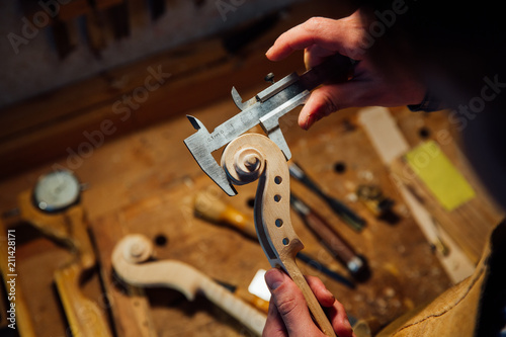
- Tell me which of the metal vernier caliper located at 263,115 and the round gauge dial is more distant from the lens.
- The round gauge dial
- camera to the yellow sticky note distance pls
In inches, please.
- 23.9 inches
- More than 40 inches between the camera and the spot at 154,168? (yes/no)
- No
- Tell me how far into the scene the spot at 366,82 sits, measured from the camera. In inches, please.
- 18.3 inches
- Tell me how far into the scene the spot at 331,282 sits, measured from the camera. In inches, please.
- 22.2 inches
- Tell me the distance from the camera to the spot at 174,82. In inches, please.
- 25.9 inches
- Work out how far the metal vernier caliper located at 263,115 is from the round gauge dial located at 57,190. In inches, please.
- 11.7 inches
